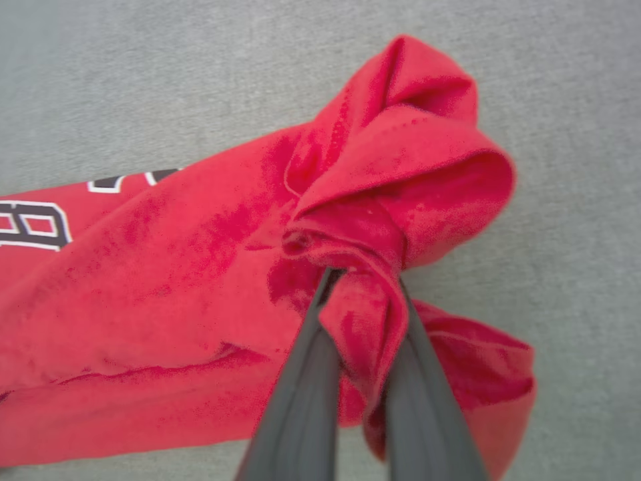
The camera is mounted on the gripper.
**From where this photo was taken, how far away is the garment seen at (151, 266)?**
15.4 cm.

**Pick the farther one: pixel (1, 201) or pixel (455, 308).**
Pixel (1, 201).

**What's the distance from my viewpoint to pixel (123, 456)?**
16.3 cm.

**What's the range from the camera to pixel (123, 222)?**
15.6 cm.

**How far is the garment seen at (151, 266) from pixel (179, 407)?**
6.4 cm.

